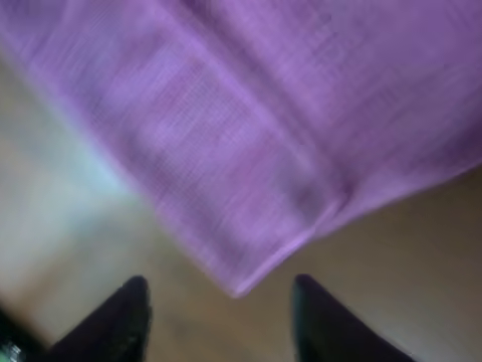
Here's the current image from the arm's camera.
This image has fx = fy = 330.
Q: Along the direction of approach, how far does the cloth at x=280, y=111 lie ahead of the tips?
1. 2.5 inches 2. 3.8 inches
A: 1.
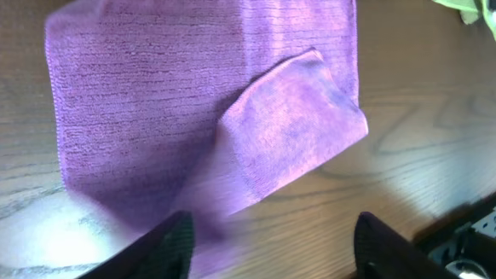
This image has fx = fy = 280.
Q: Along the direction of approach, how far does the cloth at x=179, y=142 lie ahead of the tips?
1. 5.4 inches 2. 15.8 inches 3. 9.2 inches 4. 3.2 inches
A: 1.
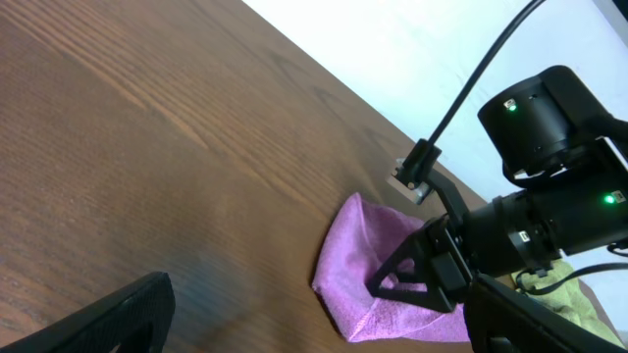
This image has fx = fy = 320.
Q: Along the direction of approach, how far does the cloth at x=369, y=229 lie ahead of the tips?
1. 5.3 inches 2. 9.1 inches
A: 2.
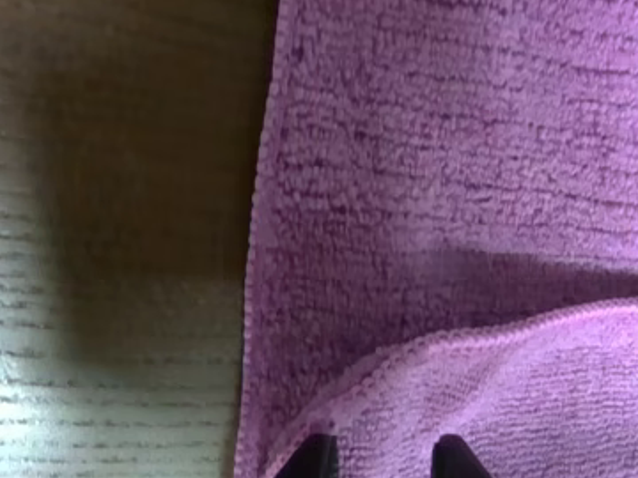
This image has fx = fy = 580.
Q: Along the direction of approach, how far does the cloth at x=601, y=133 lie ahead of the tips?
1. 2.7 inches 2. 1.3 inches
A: 1.
